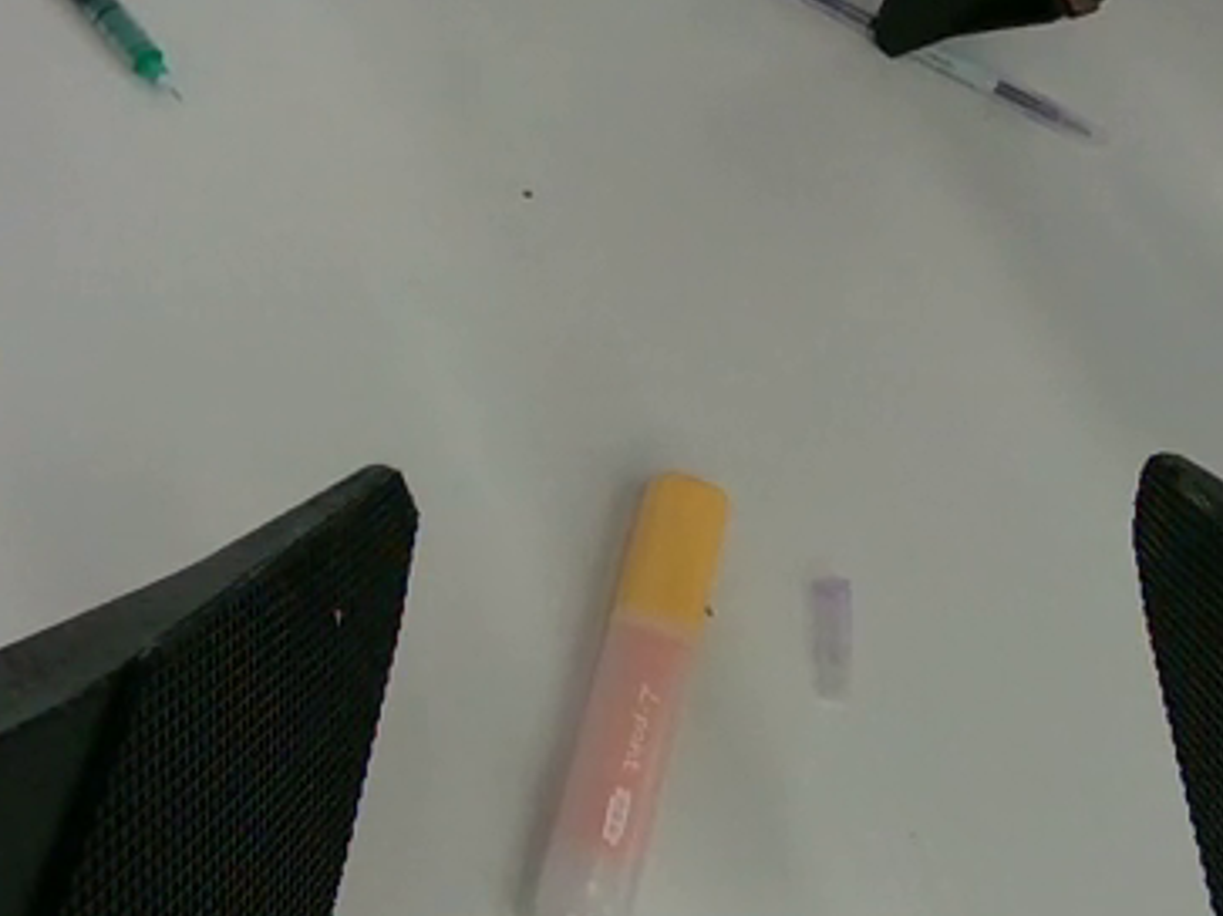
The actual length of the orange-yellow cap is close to 39 mm.
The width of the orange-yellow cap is 24 mm.
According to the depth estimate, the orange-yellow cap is 344 mm from the camera.
